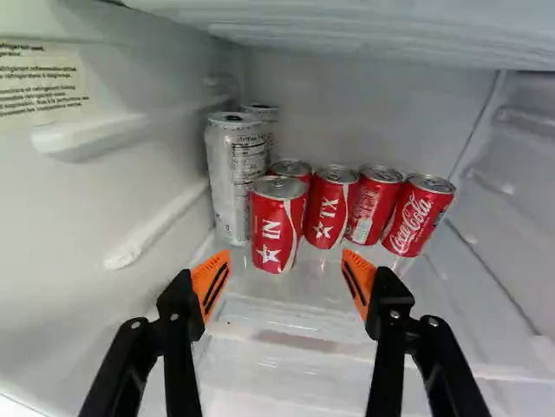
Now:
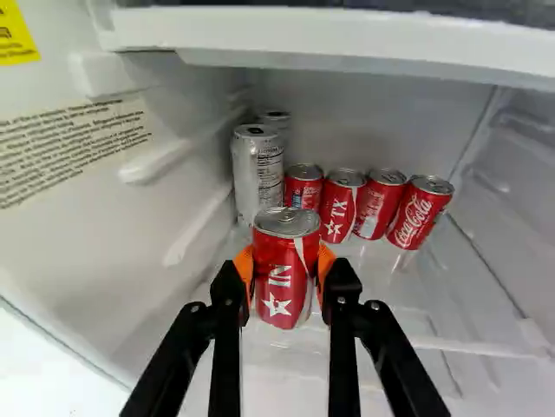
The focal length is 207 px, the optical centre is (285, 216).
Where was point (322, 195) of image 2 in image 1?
[310, 195]
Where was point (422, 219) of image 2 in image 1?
[421, 221]
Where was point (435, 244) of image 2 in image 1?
[434, 252]
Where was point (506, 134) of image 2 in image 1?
[509, 131]
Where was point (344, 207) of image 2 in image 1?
[334, 206]
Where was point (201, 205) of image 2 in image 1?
[165, 199]
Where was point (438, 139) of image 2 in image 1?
[435, 138]
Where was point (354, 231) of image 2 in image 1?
[345, 235]
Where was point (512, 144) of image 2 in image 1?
[515, 142]
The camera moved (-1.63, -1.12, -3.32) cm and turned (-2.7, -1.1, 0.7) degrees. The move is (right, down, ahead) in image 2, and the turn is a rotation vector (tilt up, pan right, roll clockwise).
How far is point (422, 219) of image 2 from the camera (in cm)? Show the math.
In image 1: (421, 221)
Lens distortion: small
Corrected for the turn = (421, 221) rotated by (2.7, 1.1, -0.7) degrees = (427, 210)
Shift in y = 210 − 219 = -9 px, too small to triangulate
Depth by eye ≈ 27.7 cm
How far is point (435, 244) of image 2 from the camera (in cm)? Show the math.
In image 1: (434, 252)
Lens distortion: small
Corrected for the turn = (434, 252) rotated by (2.7, 1.1, -0.7) degrees = (439, 241)
Shift in x = 439 − 435 = 4 px, too small to triangulate
Depth by eye ≈ 41.4 cm
